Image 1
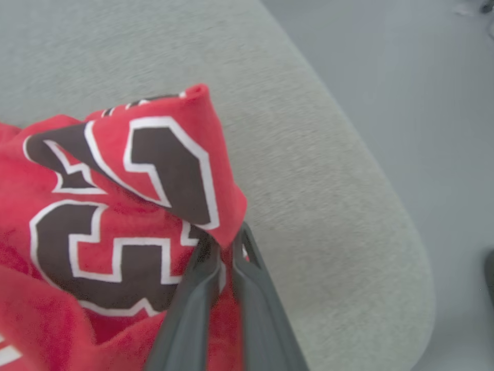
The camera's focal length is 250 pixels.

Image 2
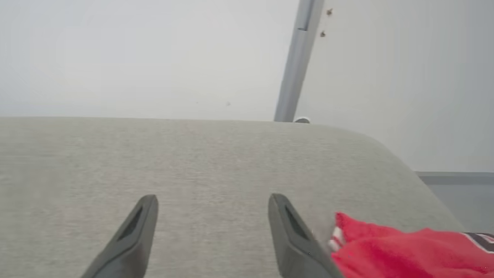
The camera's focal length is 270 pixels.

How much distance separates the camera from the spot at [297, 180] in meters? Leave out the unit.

0.298

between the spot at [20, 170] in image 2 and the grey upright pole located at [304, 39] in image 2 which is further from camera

grey upright pole located at [304, 39] in image 2

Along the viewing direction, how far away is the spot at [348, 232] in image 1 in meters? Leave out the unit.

0.174

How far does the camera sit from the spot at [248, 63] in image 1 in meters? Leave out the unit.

0.205

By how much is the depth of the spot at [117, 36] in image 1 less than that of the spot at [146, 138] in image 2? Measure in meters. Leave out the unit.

0.122

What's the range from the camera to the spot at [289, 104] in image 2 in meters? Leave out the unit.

0.596

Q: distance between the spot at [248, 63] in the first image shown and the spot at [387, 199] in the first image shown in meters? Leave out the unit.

0.144

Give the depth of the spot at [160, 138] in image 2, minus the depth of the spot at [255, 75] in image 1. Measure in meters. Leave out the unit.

0.127

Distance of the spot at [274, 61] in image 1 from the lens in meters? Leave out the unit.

0.208

